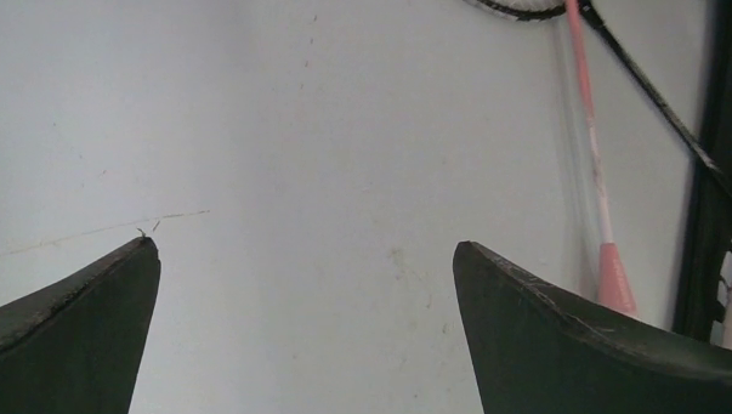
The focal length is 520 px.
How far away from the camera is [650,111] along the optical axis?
1.397 feet

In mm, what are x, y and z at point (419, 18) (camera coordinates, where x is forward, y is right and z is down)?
(348, 34, -125)

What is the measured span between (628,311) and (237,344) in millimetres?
252

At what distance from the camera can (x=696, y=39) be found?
0.463 metres

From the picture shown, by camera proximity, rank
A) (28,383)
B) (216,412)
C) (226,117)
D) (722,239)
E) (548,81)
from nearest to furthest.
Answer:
(28,383)
(216,412)
(226,117)
(548,81)
(722,239)

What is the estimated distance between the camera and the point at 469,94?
35.4 cm

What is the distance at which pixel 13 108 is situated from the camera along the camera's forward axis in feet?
0.776

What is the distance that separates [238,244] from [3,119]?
0.430 feet

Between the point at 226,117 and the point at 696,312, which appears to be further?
the point at 696,312

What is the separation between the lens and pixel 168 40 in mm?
274

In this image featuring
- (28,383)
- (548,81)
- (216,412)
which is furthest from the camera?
(548,81)

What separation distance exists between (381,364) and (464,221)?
103mm

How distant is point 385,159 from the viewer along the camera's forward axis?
1.049 feet

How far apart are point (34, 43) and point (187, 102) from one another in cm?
8.1

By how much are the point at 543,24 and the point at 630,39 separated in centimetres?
8.6

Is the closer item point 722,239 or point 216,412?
point 216,412

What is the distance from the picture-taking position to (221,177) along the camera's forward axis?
10.85 inches

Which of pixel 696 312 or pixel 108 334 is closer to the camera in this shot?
pixel 108 334

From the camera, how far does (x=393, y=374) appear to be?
301 millimetres

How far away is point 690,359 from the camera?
73mm

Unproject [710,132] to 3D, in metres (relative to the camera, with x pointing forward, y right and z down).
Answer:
(0.445, 0.274, -0.060)

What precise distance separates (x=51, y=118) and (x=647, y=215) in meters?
0.400

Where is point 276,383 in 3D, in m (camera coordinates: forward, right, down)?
(0.272, -0.048, 0.092)
